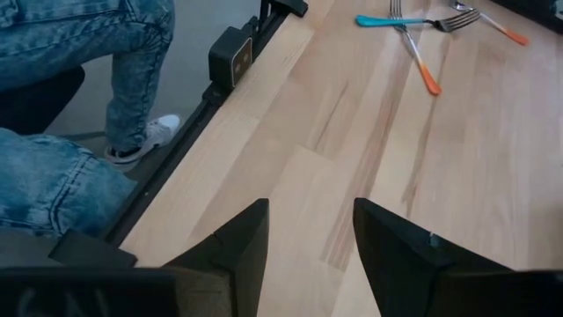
If we want the gripper closer to the light blue handle seen at x=366, y=21, do we nudge it right or left?

right

To get the light blue handle seen at x=366, y=21 onto the orange plastic handle seen at x=433, y=86, is the required image direction down or up?

down

In the camera view, which horizontal direction from the gripper is the orange plastic handle seen at x=433, y=86 in?

right

